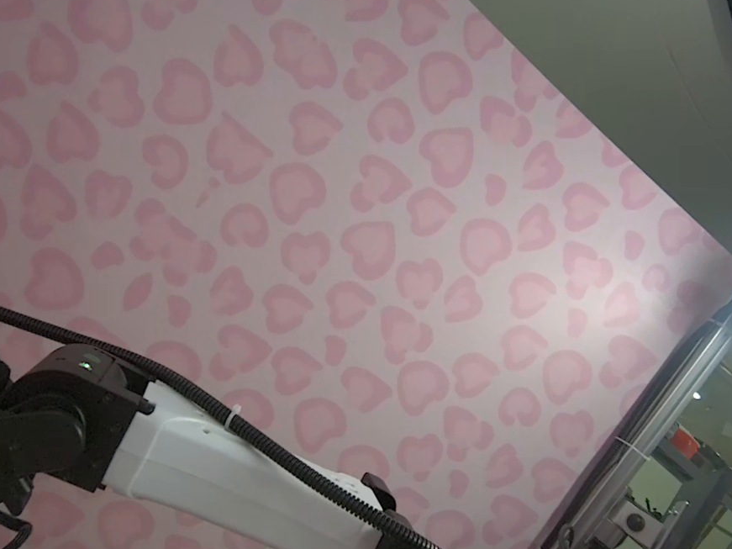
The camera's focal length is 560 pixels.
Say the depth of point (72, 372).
31.4 centimetres
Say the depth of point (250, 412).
72.9 centimetres
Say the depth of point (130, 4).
71.2 centimetres
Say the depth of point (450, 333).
76.3 centimetres
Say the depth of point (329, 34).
74.8 centimetres
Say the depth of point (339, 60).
75.0 centimetres
